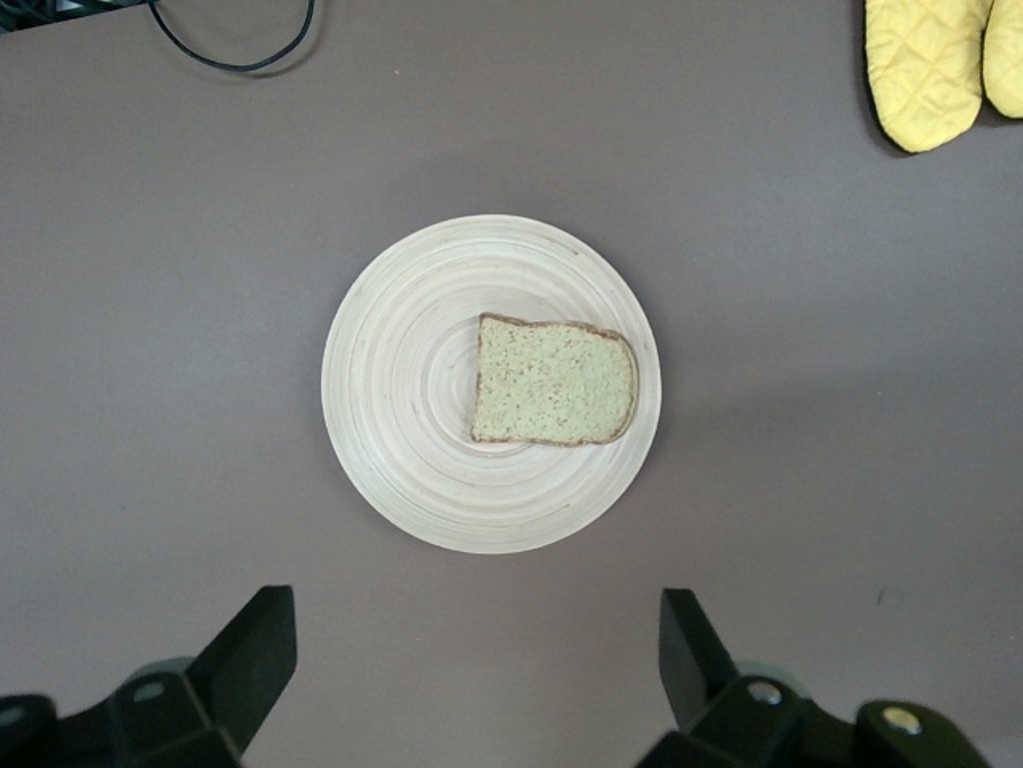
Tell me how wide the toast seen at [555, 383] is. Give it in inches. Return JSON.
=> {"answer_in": 5.7}
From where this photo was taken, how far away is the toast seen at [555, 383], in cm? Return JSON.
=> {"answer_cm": 55.2}
